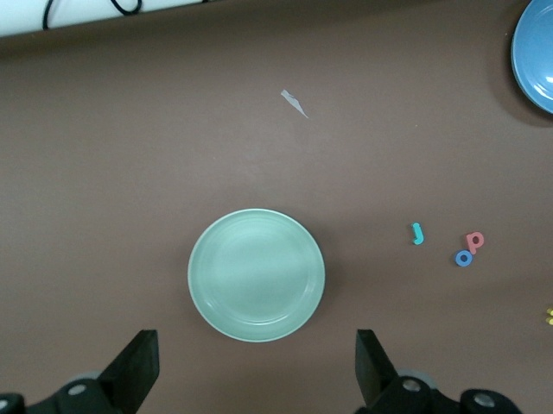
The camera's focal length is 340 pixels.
Estimate the green plate's real width, not how big it looks in the image. Answer in metres. Reply in plain English. Answer: Around 0.199m across.
